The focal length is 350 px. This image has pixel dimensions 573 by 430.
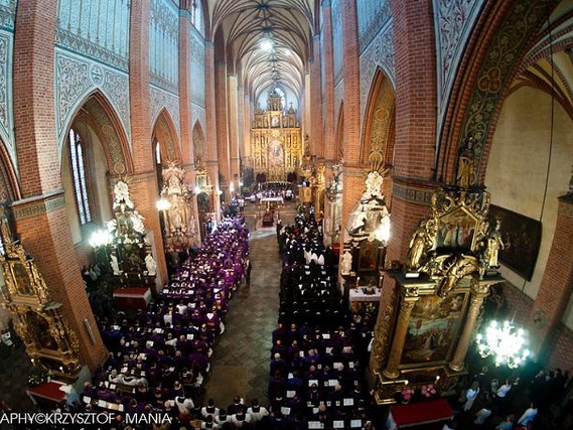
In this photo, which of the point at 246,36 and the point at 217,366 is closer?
the point at 217,366

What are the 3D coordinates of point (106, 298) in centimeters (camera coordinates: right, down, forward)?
(-642, 299, 1235)

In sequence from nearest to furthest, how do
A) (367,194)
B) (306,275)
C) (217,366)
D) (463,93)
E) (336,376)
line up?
(463,93) → (336,376) → (217,366) → (367,194) → (306,275)

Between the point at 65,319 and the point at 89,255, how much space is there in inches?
348

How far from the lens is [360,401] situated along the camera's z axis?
7.54m

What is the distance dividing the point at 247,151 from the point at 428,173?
40.7 m

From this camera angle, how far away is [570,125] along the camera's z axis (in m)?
9.06

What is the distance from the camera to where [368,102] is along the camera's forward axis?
11.3 meters

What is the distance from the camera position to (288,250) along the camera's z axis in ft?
59.6

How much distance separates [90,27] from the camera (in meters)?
10.3

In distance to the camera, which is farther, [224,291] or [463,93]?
[224,291]

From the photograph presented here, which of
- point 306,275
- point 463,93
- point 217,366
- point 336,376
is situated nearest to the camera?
point 463,93

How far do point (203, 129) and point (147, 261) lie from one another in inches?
462

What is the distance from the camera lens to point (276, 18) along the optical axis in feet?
99.7

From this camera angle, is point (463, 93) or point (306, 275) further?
point (306, 275)

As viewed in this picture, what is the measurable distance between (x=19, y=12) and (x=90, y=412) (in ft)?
28.3

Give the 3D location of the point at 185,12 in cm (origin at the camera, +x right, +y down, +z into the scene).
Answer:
(-506, -1015, 1778)

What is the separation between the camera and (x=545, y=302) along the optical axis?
30.5ft

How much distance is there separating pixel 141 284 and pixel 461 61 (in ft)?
41.5

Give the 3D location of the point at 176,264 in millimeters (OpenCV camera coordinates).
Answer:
(-5179, 2344, 16433)

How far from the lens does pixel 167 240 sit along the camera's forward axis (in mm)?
17481

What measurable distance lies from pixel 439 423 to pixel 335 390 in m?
2.22

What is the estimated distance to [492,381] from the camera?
801cm
